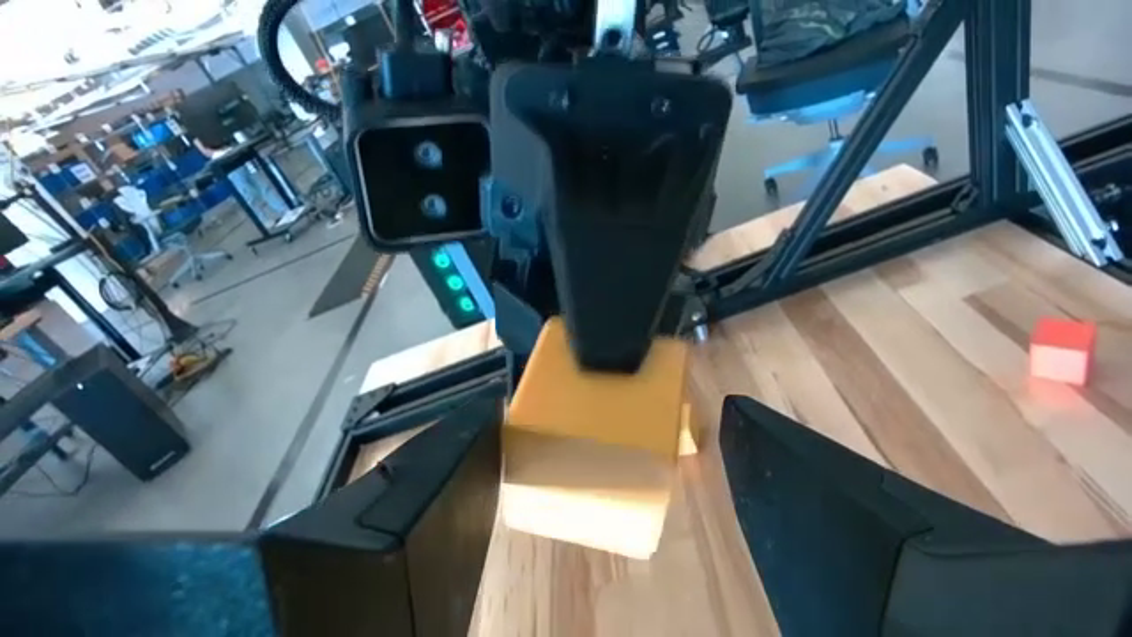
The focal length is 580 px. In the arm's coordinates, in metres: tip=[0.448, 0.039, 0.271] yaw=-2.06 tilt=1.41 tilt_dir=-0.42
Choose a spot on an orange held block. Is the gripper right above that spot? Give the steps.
Orange held block: at (593, 441)
Where the gripper would land: (622, 423)
Offset right in the image ≈ -0.005 m
Offset up in the image ≈ -0.006 m
Image right, in the arm's axes = (cos(yaw), sin(yaw)) = (cos(-2.06), sin(-2.06)) = (-0.470, -0.883)
Image up, in the arm's axes = (-sin(yaw), cos(yaw)) = (0.883, -0.470)
Move = offset right * image right + offset up * image up = -0.005 * (-0.470, -0.883) + (-0.006) * (0.883, -0.470) = (-0.003, 0.007) m
Goal = tip + move = (0.448, 0.039) + (-0.003, 0.007) = (0.445, 0.046) m
Length of the move = sqrt((-0.003)^2 + 0.007^2) = 0.008 m
Lined up (within 0.02 m)? 0.008 < 0.02, so yes
